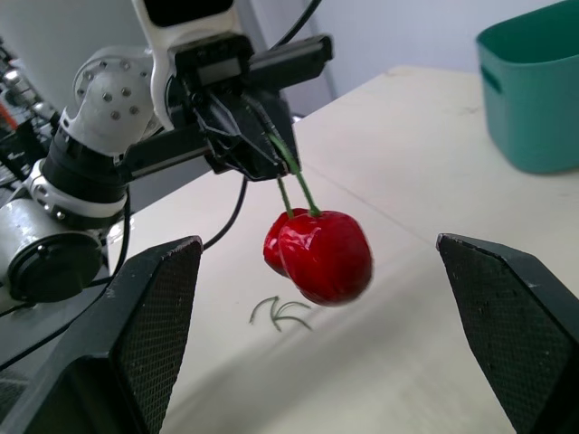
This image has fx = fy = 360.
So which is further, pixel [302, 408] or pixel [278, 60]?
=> pixel [302, 408]
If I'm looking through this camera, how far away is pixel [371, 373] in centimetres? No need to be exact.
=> 30 centimetres
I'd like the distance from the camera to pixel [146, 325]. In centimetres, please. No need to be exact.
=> 6 centimetres
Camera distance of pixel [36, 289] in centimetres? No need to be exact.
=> 26 centimetres
